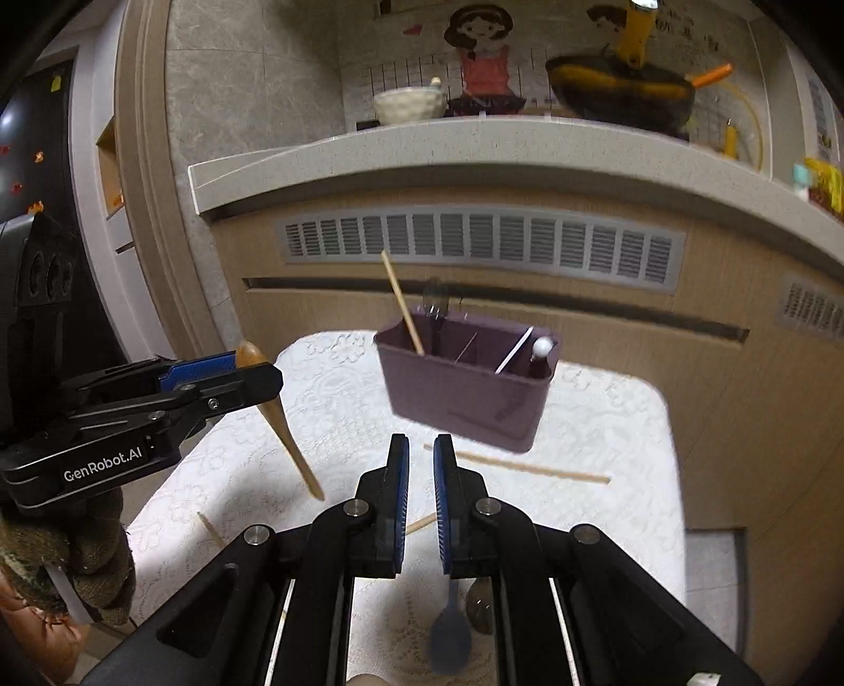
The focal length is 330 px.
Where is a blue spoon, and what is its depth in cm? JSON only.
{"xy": [449, 636], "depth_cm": 17.8}
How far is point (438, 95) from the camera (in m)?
0.354
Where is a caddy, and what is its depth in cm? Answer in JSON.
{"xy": [464, 401], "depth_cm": 31.3}
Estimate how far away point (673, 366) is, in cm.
34.8
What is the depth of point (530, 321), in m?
0.405
